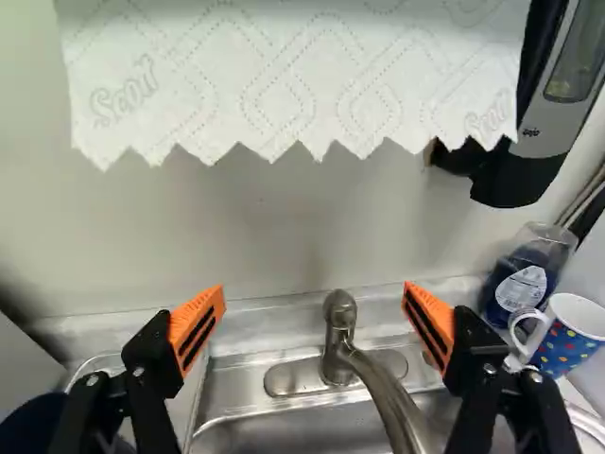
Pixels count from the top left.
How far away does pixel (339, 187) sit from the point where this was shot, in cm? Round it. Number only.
33
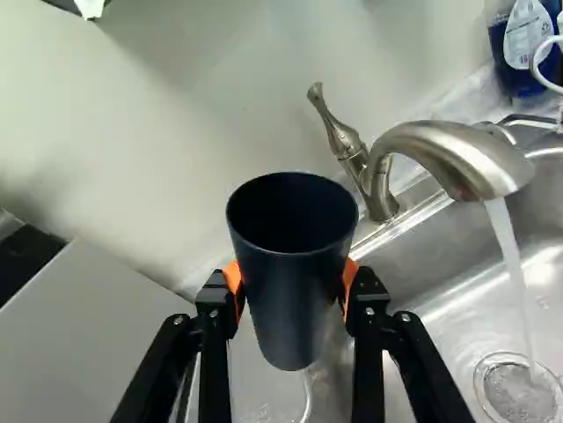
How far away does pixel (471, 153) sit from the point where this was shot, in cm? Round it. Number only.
14
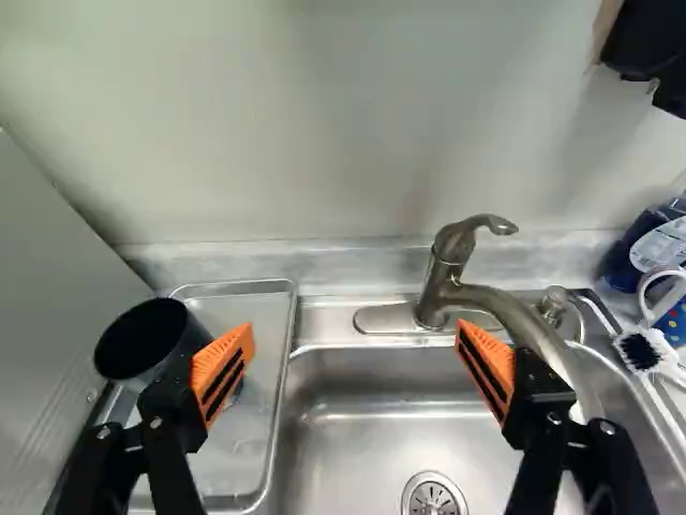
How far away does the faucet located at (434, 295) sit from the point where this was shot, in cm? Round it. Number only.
36
